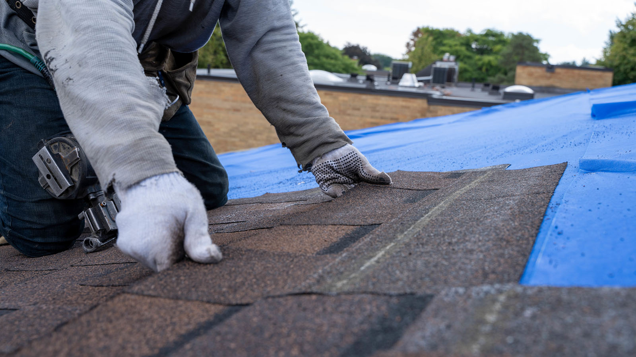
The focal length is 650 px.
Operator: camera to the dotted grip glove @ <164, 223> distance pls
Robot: approx. 0.936 metres
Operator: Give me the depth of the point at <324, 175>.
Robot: approx. 1.137 metres
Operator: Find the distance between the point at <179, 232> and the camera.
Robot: approx. 0.946 metres
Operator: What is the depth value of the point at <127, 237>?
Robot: approx. 0.940 metres
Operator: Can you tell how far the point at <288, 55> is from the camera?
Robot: approx. 1.144 metres
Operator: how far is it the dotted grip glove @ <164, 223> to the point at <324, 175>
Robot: approx. 0.316 metres
